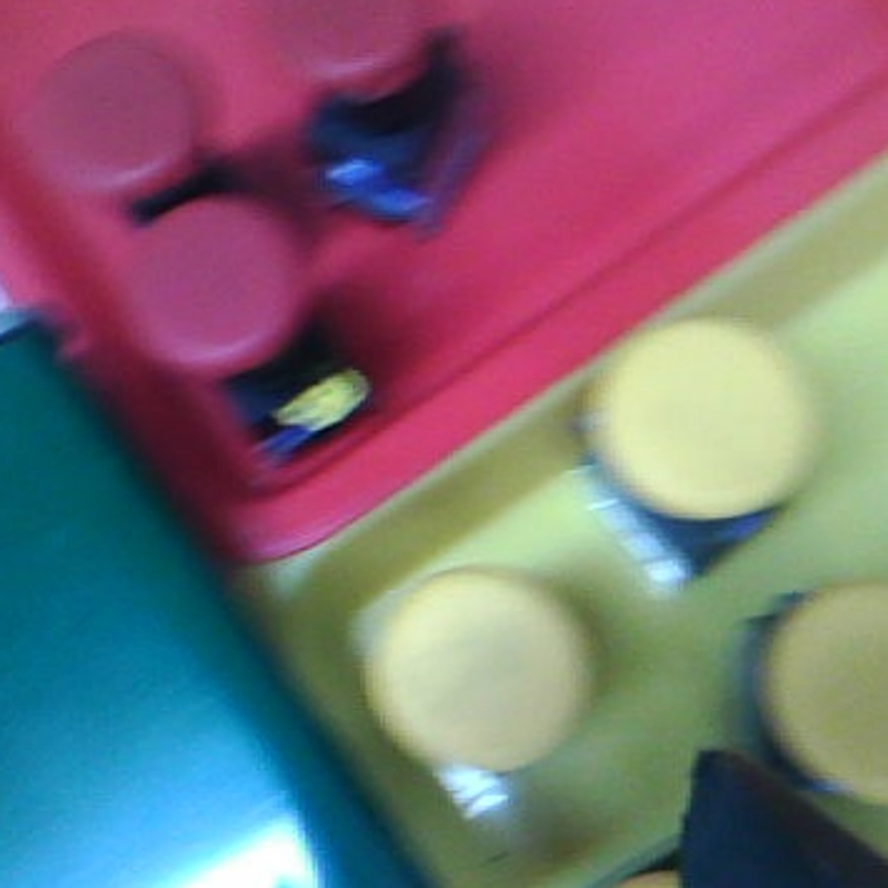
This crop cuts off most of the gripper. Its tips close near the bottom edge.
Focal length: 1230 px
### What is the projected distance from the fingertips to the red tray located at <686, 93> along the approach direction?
236 mm

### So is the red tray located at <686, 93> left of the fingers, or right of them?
right

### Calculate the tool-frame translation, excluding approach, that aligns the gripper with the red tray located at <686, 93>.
87 mm to the right, 62 mm up

